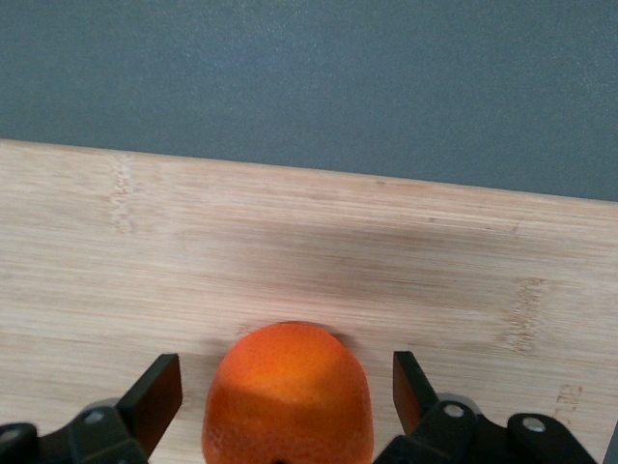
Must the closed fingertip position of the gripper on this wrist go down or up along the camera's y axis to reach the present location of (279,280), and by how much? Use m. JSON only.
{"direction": "up", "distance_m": 0.042}

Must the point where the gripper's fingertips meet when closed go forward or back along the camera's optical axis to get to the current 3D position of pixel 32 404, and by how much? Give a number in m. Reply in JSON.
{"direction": "forward", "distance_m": 0.027}

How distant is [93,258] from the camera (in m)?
0.170

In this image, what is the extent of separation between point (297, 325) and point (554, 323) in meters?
0.116

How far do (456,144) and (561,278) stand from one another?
75 mm

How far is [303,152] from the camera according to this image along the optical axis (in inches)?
6.55

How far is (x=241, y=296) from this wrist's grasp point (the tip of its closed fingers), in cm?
4.2

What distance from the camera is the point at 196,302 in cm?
17.3

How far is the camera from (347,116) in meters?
0.162

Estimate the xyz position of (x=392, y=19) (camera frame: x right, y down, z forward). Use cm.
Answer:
(3.3, -8.9, 15.3)

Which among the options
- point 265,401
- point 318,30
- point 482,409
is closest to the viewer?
point 265,401

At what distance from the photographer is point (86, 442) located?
94mm

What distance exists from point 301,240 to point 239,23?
0.310 ft

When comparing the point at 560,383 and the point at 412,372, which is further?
the point at 560,383

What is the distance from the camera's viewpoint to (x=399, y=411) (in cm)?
14.1

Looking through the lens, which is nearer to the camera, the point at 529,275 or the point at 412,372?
the point at 412,372

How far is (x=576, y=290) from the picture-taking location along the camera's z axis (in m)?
0.163

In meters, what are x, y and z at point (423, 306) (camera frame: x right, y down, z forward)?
(0.050, 0.032, 0.168)

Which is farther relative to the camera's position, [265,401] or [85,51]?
[85,51]

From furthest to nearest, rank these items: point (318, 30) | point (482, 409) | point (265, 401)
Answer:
1. point (482, 409)
2. point (318, 30)
3. point (265, 401)

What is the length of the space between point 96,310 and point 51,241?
0.038 m

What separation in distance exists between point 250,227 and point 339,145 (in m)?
0.053

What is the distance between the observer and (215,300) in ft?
0.565

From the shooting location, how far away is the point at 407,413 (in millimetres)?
128

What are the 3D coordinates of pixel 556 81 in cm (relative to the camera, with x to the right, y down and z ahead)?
(10.3, -6.5, 15.6)

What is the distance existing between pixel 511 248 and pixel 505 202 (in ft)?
0.067

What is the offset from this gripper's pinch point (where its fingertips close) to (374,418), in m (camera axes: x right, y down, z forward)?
(0.041, 0.027, 0.019)
